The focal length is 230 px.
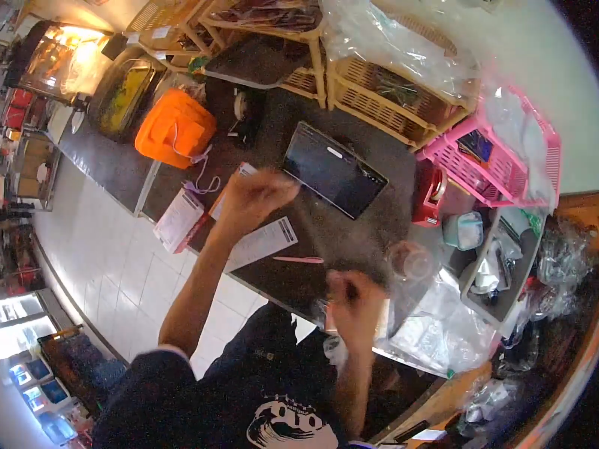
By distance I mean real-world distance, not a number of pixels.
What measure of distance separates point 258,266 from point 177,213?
0.288 m

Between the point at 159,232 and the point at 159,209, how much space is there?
0.378ft

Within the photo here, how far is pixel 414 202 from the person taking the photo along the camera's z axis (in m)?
0.593

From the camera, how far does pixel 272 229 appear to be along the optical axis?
2.139 ft

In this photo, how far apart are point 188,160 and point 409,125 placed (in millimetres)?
668

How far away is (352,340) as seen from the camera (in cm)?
28.5

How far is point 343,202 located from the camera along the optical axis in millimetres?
637

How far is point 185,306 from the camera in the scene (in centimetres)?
31.3

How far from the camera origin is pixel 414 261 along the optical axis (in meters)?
0.446

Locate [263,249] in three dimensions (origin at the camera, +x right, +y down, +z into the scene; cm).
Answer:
(-10.3, 7.3, 65.8)

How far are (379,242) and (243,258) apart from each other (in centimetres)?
40.4

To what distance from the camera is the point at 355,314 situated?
29.4 cm

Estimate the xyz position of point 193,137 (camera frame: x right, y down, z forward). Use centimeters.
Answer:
(-28.5, -23.9, 54.7)

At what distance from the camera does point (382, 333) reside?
514 mm

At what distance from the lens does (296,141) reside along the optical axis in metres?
0.615

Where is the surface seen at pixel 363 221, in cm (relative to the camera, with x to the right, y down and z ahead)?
(18.3, -0.8, 63.9)

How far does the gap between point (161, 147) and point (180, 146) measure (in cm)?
5.7
